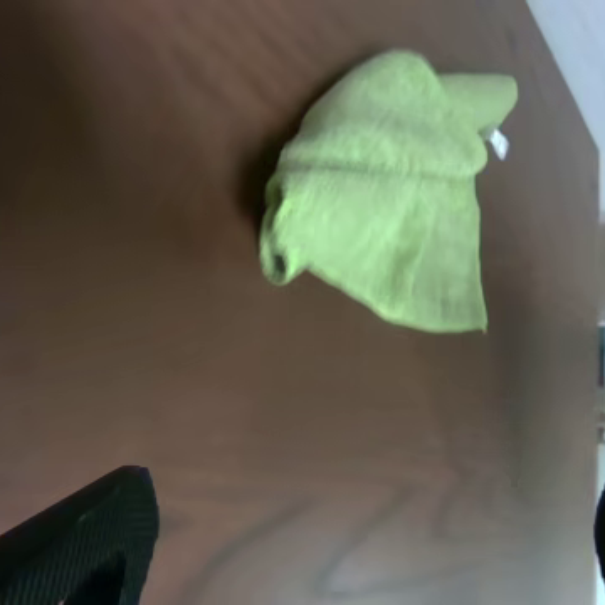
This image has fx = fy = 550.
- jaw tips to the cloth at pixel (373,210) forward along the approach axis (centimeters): 22.2
